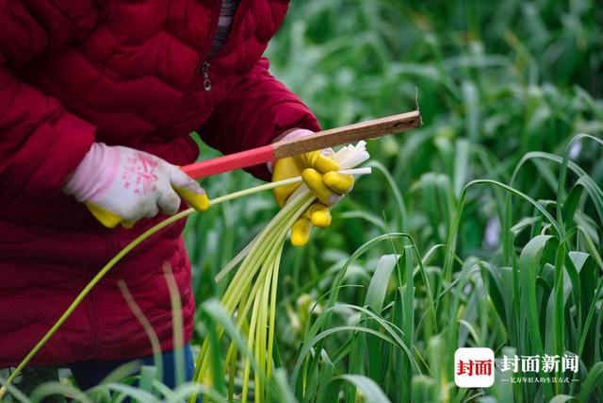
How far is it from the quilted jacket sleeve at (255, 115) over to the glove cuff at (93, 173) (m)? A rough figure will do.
0.4
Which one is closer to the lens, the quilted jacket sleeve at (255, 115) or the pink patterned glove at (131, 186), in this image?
pink patterned glove
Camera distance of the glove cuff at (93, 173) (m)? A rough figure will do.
1.9
